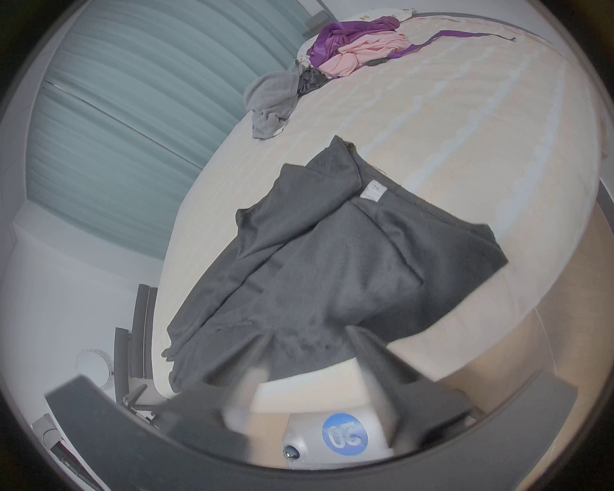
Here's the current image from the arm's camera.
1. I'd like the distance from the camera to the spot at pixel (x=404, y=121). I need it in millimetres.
151
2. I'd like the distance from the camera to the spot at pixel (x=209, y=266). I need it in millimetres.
333
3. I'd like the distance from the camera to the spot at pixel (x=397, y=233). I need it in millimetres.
115
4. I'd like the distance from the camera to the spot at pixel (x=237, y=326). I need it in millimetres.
188
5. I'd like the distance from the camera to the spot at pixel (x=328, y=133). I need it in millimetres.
230
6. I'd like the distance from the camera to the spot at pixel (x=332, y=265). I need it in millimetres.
138
